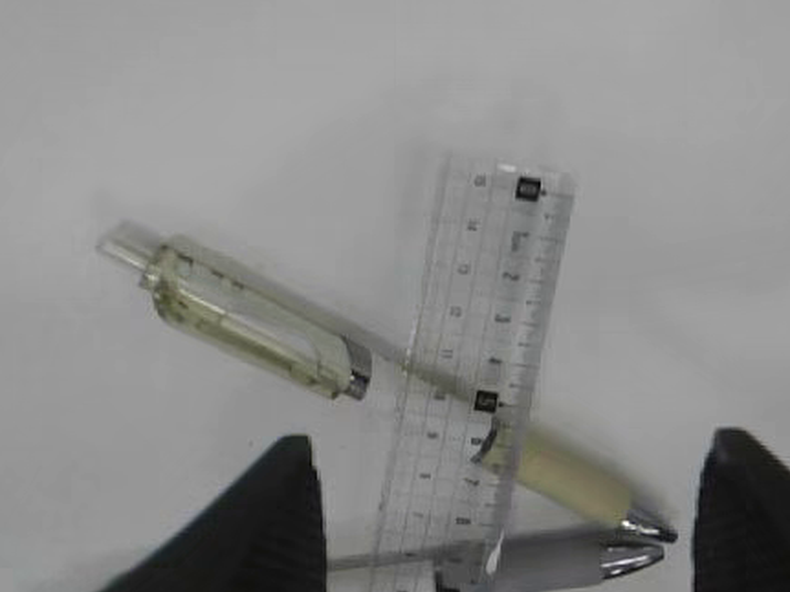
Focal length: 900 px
> In a top-to-bottom list of what's in the photo, would the grey pen at pixel (550, 561) be placed after the yellowish pen at pixel (244, 316)?
[A] yes [B] no
[A]
> If image x increased to the left instead, would the x of the yellowish pen at pixel (244, 316) minus the x of the grey pen at pixel (550, 561) be negative or positive?
[A] negative [B] positive
[B]
> From the camera's view, the space between the yellowish pen at pixel (244, 316) and the grey pen at pixel (550, 561) lies on which side of the grey pen at pixel (550, 561), right or left?
[A] left [B] right
[A]
